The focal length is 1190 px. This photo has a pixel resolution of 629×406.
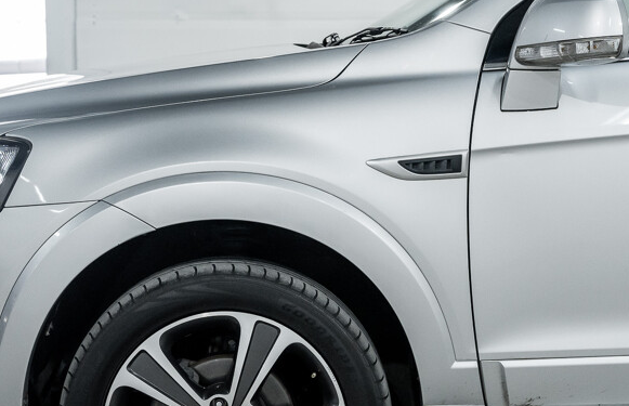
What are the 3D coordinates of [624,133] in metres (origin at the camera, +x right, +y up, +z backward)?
(0.63, 0.14, -2.39)

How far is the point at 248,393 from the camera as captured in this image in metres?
2.53

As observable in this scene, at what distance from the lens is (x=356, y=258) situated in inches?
96.8

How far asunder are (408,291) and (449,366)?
7.2 inches

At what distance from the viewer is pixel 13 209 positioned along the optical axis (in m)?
2.52

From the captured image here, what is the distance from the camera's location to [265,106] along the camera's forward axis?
2505 mm

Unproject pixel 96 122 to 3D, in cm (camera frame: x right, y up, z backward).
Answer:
(-46, 17, -256)

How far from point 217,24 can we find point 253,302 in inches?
148

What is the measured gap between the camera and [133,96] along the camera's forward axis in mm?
2603

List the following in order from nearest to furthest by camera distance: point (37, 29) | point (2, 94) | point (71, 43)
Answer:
point (2, 94)
point (71, 43)
point (37, 29)

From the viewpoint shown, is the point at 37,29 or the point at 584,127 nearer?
the point at 584,127

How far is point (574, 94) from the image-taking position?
2421 mm

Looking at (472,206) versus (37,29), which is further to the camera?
(37,29)

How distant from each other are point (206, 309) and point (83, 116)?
490 mm

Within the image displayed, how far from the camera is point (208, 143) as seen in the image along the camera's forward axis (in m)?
2.48

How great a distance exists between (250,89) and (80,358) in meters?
0.67

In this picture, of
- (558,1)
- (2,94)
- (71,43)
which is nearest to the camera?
(558,1)

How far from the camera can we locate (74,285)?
8.61 ft

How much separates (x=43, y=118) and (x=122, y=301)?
1.43 ft

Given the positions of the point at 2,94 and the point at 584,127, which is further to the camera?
the point at 2,94

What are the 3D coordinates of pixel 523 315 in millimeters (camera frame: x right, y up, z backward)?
(432, -233, -2443)

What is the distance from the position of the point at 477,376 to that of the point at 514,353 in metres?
0.09

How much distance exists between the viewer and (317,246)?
2.57 meters
